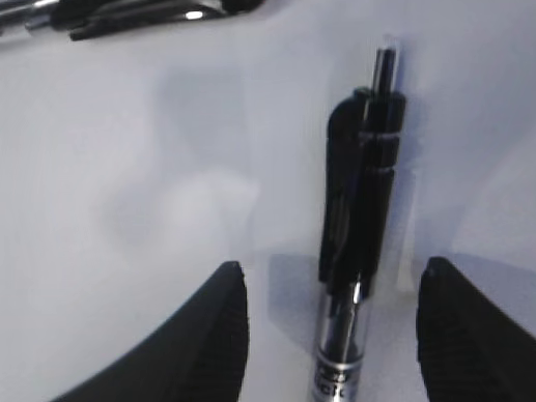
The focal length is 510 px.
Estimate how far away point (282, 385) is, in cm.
14.1
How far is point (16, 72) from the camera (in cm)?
12.2
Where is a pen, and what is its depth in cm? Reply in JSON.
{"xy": [367, 122], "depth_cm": 10.5}
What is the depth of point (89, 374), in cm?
14.9
